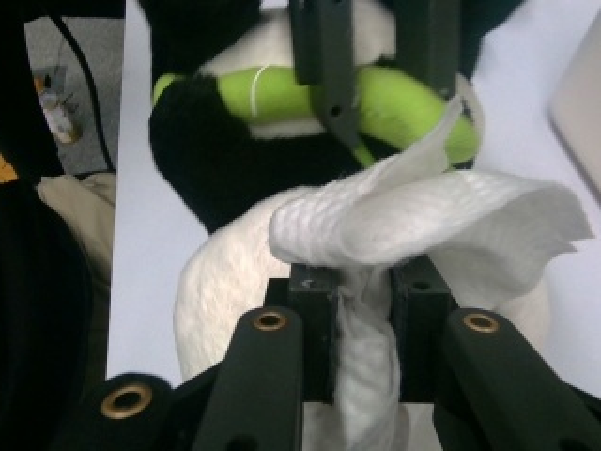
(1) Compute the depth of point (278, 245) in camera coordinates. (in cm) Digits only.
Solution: 9.2
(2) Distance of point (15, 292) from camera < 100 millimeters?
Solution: No.
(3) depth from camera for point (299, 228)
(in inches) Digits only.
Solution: 3.4
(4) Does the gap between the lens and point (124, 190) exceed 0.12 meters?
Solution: Yes.
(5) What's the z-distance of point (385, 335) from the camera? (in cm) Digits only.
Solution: 8.2
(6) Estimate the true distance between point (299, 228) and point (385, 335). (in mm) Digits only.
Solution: 28
